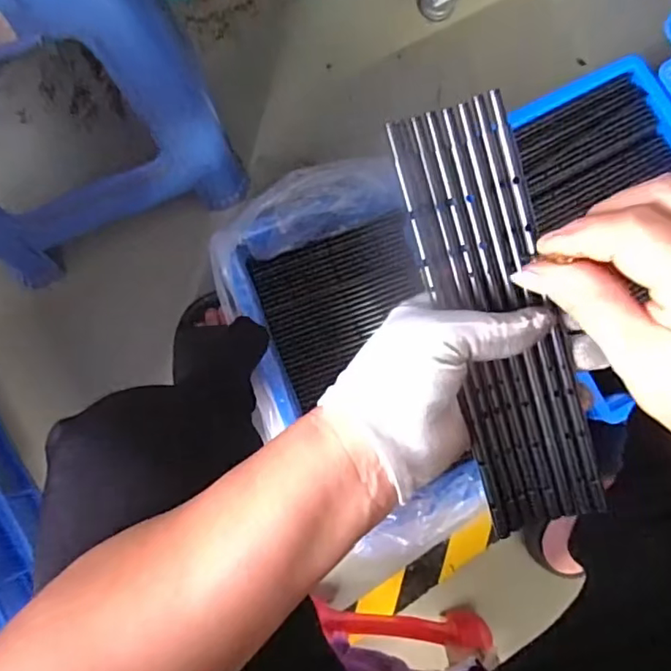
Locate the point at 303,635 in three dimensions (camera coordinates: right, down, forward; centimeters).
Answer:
(-2.3, 21.4, 40.3)

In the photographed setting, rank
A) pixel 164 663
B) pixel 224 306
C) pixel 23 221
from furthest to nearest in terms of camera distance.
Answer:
pixel 224 306 → pixel 23 221 → pixel 164 663

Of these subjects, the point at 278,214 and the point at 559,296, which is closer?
the point at 559,296

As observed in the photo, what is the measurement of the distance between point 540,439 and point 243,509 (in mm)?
163

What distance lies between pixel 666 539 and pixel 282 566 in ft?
1.098

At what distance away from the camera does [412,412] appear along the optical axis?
0.254 meters

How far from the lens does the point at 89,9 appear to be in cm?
44.7

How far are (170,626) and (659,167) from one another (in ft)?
2.740

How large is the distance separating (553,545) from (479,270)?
54.1 cm

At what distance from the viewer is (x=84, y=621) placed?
243 millimetres

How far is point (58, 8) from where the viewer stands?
434mm

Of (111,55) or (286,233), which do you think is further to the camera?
(286,233)

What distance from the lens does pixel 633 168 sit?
0.792 meters

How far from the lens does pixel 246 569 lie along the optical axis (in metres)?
0.243

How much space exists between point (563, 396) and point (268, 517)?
16.4 centimetres

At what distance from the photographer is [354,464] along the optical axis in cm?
25.5

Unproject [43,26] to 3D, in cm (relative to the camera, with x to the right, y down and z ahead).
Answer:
(-22.9, -24.2, 44.2)

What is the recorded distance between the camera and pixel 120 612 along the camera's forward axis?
0.242 meters

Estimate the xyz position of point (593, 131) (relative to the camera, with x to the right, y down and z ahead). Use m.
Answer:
(0.350, -0.277, 0.765)

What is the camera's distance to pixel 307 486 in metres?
0.250

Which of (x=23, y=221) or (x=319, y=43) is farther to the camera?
(x=319, y=43)

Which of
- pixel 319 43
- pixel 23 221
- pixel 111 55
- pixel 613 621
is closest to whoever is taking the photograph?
pixel 613 621

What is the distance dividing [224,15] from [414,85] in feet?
1.033
